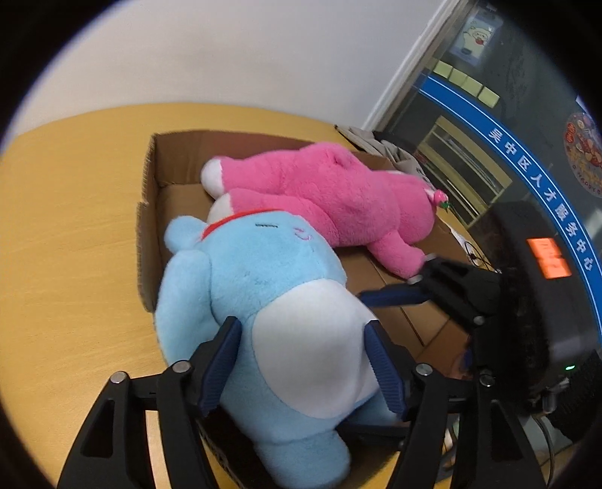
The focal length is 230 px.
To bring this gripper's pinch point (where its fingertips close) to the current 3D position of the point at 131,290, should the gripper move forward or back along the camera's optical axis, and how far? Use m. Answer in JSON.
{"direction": "forward", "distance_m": 0.039}

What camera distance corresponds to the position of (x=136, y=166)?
258 millimetres

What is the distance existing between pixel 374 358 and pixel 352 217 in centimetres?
17.0

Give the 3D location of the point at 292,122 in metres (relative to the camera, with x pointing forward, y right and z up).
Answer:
(0.612, -0.026, 0.414)

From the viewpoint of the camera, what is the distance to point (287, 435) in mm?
90

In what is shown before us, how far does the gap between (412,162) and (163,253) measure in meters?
0.831

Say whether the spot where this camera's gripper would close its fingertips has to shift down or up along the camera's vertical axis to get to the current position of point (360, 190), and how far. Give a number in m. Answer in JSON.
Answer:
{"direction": "up", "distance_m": 0.108}

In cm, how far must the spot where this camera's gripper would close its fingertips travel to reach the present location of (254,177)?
16.4

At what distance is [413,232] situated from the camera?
31.5 centimetres

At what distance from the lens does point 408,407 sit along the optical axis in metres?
0.063

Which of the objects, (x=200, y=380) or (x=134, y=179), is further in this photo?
(x=134, y=179)

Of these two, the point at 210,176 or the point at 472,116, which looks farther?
the point at 472,116

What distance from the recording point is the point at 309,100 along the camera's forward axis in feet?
2.172

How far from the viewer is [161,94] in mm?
414

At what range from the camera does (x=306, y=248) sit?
0.430 ft

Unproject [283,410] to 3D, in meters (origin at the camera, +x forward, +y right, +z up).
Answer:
(0.093, -0.008, -0.072)

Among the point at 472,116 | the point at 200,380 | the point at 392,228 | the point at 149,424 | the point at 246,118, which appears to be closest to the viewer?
the point at 200,380

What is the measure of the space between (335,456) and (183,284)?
0.119m

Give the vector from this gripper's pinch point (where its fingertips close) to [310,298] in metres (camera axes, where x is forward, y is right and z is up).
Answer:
(-0.020, 0.005, 0.016)

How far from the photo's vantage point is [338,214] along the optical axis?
0.237 metres

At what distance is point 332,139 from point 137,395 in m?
0.725

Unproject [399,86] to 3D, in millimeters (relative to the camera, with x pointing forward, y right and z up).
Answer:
(705, 413, 727)

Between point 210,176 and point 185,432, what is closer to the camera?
point 185,432

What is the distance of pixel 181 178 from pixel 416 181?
330 mm

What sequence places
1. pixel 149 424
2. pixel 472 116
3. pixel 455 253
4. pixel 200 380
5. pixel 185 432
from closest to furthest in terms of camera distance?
pixel 185 432
pixel 200 380
pixel 149 424
pixel 455 253
pixel 472 116

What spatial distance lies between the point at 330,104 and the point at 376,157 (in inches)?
18.87

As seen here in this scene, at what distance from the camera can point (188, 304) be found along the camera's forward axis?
0.100 meters
